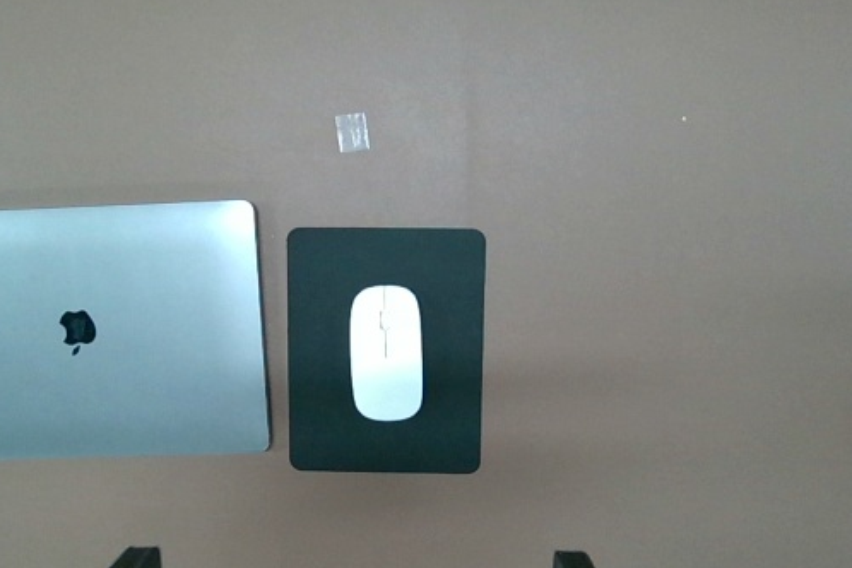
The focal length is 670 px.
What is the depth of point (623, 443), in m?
0.560
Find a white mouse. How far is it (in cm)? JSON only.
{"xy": [385, 317], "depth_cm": 53.0}
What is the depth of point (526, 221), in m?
0.539
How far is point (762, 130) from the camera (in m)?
0.525
